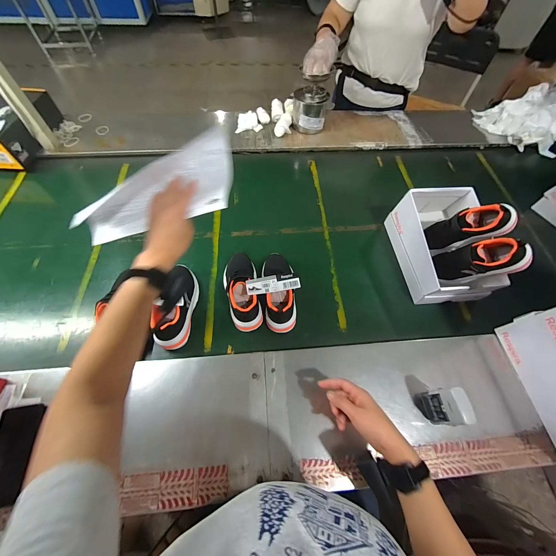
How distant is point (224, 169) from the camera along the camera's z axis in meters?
0.48

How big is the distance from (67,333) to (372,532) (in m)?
0.72

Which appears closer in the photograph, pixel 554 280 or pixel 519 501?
pixel 554 280

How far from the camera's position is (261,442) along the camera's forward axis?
0.51 metres

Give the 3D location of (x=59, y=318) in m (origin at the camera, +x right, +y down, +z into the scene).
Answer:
(-0.551, 0.103, 0.641)

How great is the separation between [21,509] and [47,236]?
2.625ft

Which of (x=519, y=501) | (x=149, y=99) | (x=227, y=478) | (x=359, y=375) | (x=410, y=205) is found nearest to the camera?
(x=227, y=478)

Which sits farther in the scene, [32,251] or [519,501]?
[519,501]

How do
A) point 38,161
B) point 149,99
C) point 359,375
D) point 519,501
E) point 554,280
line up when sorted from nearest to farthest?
1. point 359,375
2. point 554,280
3. point 38,161
4. point 519,501
5. point 149,99

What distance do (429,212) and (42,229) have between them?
1199mm

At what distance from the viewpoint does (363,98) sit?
3.418ft

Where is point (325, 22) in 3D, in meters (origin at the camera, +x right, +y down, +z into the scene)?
(0.175, -0.944, 0.939)

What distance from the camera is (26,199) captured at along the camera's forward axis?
3.171 ft

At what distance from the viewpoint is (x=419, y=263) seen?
26.66 inches

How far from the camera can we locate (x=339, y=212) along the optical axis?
42.53 inches

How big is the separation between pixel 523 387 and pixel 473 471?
0.789ft

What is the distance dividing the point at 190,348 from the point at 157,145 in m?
0.81

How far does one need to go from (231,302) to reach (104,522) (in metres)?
0.42

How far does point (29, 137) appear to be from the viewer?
838 mm

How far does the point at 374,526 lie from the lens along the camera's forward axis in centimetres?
26.2

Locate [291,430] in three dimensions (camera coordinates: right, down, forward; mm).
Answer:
(29, 314, 525)

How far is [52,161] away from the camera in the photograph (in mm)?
880

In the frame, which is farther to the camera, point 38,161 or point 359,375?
point 38,161
